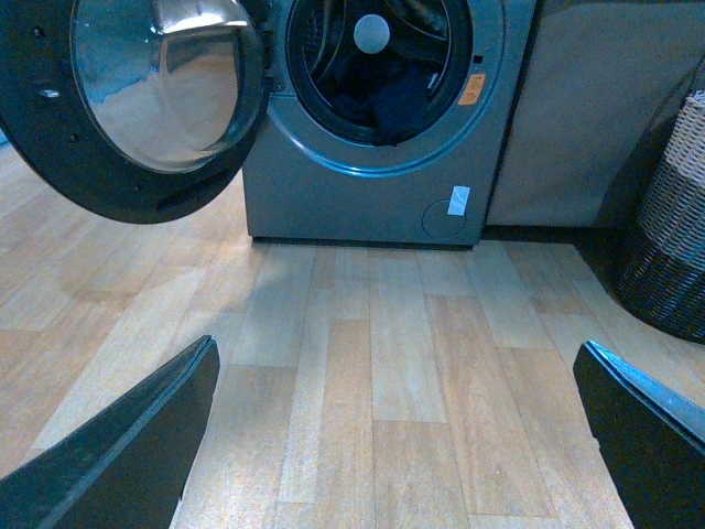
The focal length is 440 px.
Question: What is the distance between the camera and pixel (x=231, y=435), in centimetres?
Answer: 68.7 centimetres

Question: Give me the range from the camera to pixel (x=700, y=313). I need it in centimetres.
Answer: 90.9 centimetres

Question: Find the depth of pixel (x=603, y=291). I need it in centimetres.
Answer: 107.2 centimetres

Question: What's the range from the camera to pixel (x=369, y=180), in centimetres?
Answer: 105.8 centimetres

Question: Pixel (x=484, y=360) vs pixel (x=338, y=513): is the first one nearer the camera?
Answer: no

Question: Give me the range from the camera to pixel (x=416, y=507). I need it in centimetres.
Answer: 60.9 centimetres

